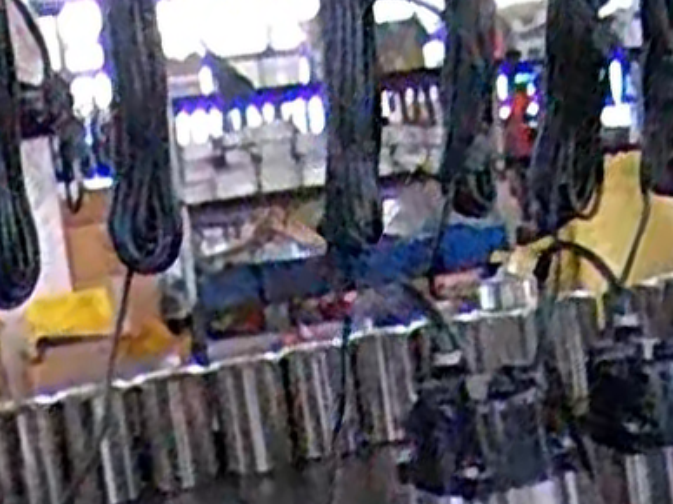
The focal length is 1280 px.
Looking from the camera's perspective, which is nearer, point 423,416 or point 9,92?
point 423,416

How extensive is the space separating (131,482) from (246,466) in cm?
14.1

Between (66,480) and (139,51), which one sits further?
(66,480)

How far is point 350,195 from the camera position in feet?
3.73

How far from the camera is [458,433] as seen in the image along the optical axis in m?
0.81

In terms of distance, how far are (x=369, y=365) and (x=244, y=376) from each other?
161mm

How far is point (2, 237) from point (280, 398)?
57.1cm

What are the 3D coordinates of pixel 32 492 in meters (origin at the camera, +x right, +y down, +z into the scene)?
(-0.352, 0.279, 1.520)

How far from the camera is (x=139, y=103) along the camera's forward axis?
1.09 meters

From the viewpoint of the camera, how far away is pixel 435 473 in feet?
2.66

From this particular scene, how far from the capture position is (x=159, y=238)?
3.698 ft

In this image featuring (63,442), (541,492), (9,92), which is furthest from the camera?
(63,442)

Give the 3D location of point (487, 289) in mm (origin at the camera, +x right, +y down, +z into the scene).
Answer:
(181, 45, 1535)

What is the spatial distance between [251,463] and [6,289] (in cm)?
54.7

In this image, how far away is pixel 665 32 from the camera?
1.20 m

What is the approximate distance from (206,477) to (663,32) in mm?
760

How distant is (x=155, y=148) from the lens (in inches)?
43.18

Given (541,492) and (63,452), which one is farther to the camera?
(63,452)

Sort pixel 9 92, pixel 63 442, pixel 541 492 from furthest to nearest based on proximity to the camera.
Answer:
pixel 63 442 > pixel 9 92 > pixel 541 492

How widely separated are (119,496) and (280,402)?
221 mm

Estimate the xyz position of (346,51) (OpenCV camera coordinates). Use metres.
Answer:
(0.009, -0.173, 1.100)

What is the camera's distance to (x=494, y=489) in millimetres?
788

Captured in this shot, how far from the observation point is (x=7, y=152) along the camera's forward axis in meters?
1.06
